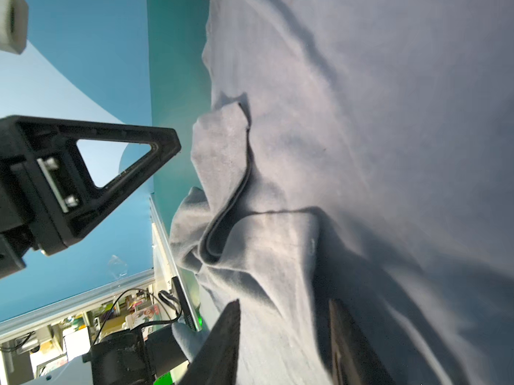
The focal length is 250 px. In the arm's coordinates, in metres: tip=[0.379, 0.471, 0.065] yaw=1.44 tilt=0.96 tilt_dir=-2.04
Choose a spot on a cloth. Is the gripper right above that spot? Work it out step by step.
Cloth: pixel (431, 93)
Going straight down, the gripper lands at: (344, 278)
Gap right in the image: about 0.031 m
Gap up in the image: about 0.077 m
Image right, in the arm's axes = (cos(yaw), sin(yaw)) = (cos(1.44), sin(1.44)) = (0.130, 0.991)
Image up, in the arm's axes = (-sin(yaw), cos(yaw)) = (-0.991, 0.130)
Move = gap right * image right + gap up * image up = 0.031 * (0.130, 0.991) + 0.077 * (-0.991, 0.130) = (-0.072, 0.041) m
Goal = tip + move = (0.379, 0.471) + (-0.072, 0.041) = (0.307, 0.512) m
Length of the move = sqrt((-0.072)^2 + 0.041^2) = 0.083 m
Lined up (within 0.02 m)? 0.083 >= 0.02, so no
